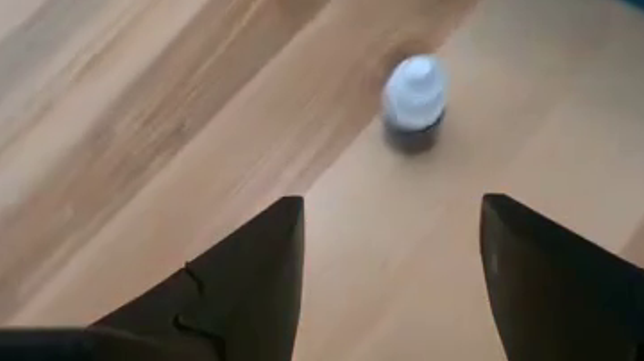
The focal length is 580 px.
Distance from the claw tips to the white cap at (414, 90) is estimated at 0.059 meters.
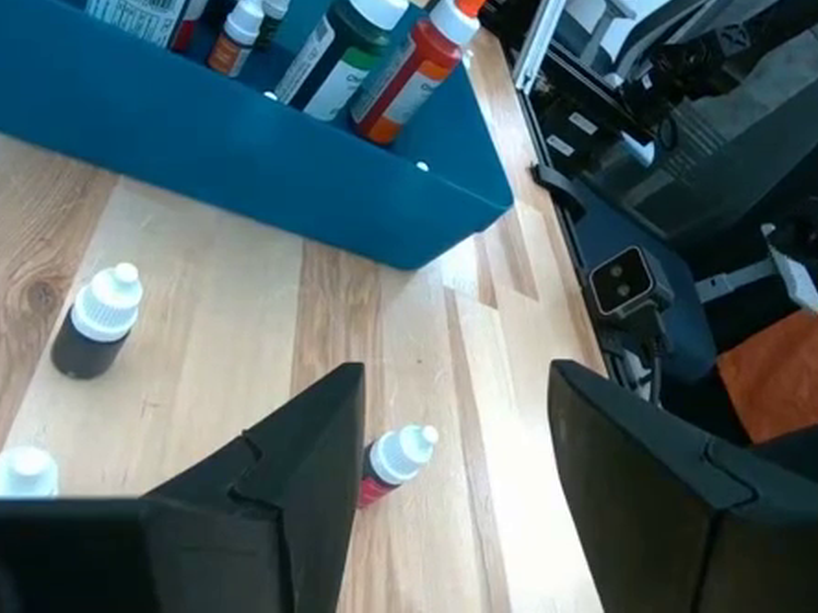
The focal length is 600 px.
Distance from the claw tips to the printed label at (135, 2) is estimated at 0.215 meters.
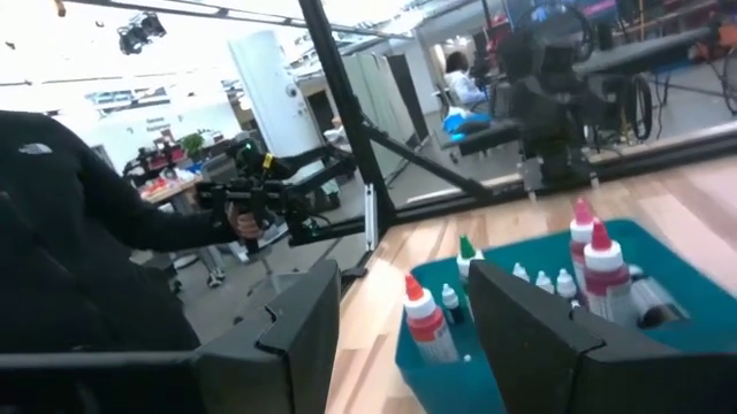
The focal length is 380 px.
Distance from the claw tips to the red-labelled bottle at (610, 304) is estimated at 0.285 meters.
